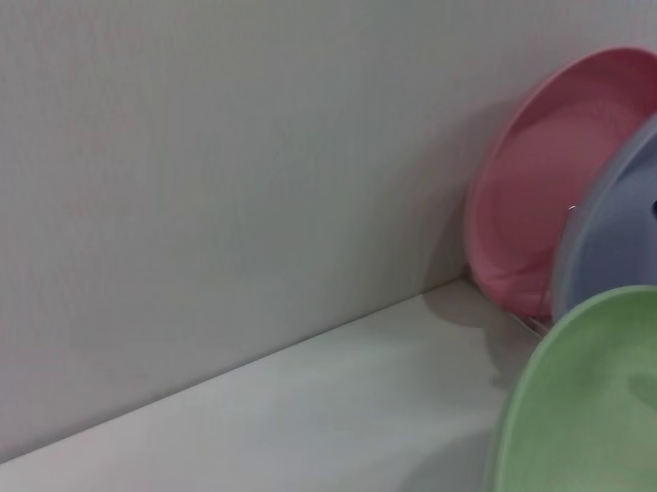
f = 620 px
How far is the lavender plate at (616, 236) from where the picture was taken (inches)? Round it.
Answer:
about 15 in
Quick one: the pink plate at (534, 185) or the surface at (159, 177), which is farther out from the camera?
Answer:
the pink plate at (534, 185)
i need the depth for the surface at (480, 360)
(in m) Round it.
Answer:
about 0.45 m
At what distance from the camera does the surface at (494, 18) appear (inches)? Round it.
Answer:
about 16 in
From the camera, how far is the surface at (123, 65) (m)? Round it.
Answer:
about 0.31 m
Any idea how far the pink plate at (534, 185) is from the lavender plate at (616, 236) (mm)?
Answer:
about 81 mm
